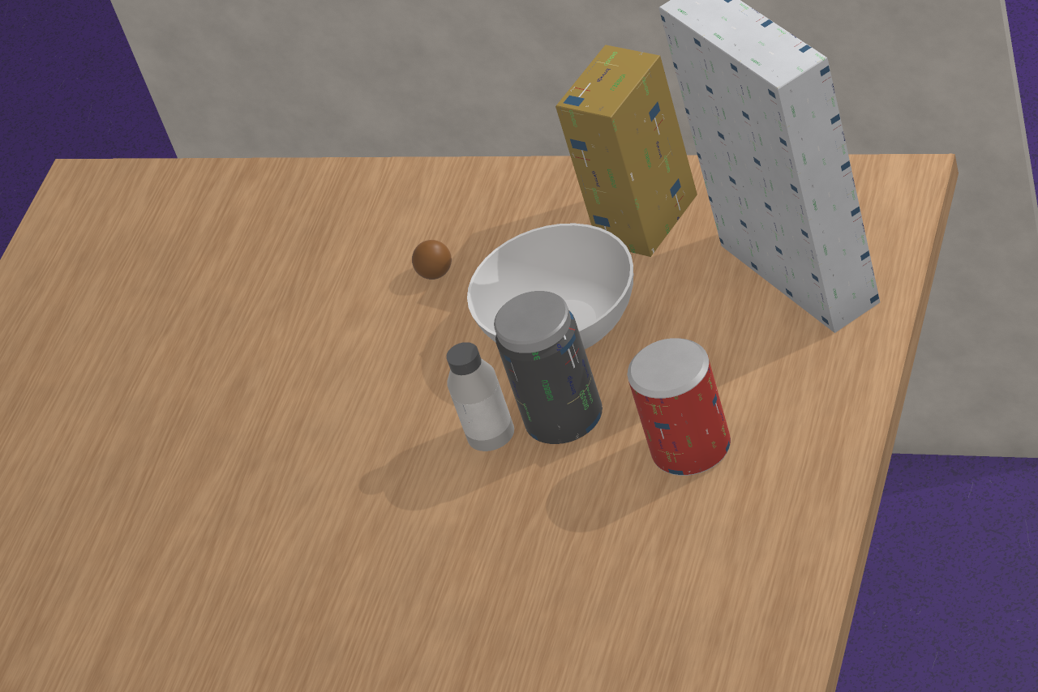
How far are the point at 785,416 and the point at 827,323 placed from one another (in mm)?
115

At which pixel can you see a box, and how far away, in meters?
[773,155], 2.564 meters

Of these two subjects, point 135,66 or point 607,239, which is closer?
point 607,239

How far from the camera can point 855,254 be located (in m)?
2.636

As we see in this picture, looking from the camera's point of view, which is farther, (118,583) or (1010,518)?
(1010,518)

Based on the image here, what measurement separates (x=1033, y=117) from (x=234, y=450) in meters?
1.547

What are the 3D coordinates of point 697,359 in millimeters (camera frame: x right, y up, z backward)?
(158, -12, -2535)

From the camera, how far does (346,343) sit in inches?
111.45

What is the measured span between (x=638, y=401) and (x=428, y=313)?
0.360m

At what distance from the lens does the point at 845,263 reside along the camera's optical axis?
2.635 metres

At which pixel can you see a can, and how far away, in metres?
(679,406), 2.524 metres

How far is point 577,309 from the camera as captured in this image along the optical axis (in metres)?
2.778

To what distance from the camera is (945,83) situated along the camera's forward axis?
3.062m

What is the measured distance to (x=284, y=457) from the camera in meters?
2.736

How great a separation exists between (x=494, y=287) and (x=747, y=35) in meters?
0.400

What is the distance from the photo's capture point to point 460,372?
8.581 ft

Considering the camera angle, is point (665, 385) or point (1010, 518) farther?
point (1010, 518)

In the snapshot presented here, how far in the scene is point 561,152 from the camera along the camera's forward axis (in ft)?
10.790

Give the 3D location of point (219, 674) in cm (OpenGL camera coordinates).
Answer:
(-26.8, -29.4, -255.4)
